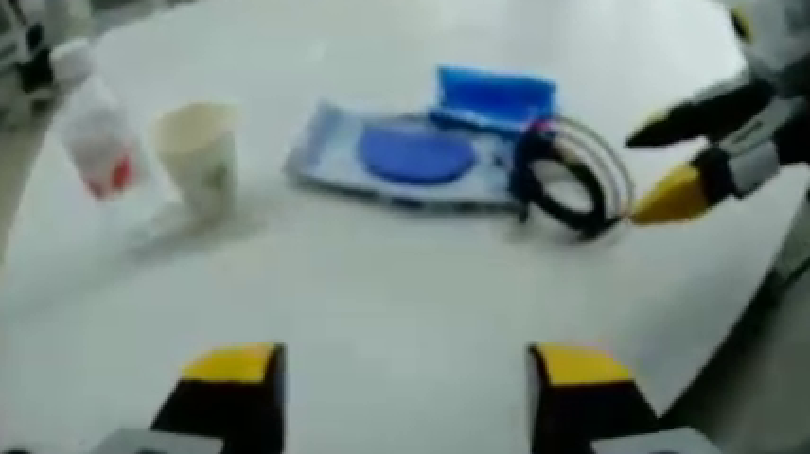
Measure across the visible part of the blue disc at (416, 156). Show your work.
Actual size ~ 10.7 cm
Endpoints: (357, 152), (475, 160)
Apparent size = sqrt((475 - 357)**2 + (160 - 152)**2) = 118 px
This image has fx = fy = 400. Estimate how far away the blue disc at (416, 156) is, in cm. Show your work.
Distance from the camera = focal length * actual size / apparent size = 400 * 10.7 / 118 = 36.3 cm
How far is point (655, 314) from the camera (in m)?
0.25
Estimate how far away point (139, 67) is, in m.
0.58
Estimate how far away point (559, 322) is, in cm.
24.9
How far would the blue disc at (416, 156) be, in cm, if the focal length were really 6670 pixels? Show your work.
Distance from the camera = focal length * actual size / apparent size = 6670 * 10.7 / 118 = 604.8 cm
